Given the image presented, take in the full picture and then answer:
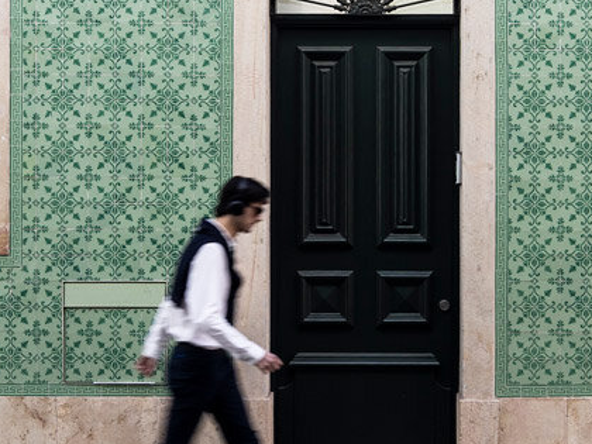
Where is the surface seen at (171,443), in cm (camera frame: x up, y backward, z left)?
(-105, -520, 59)

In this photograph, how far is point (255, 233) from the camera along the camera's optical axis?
6114 mm

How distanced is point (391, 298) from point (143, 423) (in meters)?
1.58

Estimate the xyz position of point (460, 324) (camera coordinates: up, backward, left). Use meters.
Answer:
(-0.59, -6.19, -0.94)

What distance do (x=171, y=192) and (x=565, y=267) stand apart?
2.26 m

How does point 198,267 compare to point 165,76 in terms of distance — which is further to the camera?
point 165,76

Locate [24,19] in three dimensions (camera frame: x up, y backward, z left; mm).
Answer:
(1138, -6147, 1519)

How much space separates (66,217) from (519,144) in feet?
8.46

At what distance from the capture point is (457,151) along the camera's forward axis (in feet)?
20.5

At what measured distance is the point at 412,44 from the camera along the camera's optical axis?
6297mm

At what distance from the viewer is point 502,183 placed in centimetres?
609

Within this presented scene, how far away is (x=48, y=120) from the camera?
616cm

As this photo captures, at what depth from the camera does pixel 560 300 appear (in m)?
6.10

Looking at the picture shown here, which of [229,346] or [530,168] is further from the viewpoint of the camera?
[530,168]

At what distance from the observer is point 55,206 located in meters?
6.17

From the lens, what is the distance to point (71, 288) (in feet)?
20.2

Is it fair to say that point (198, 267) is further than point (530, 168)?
No

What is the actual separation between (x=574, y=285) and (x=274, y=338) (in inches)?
68.6

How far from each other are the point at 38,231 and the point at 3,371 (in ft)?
2.66

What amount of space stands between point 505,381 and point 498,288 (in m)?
0.53

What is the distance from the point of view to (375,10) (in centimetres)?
628
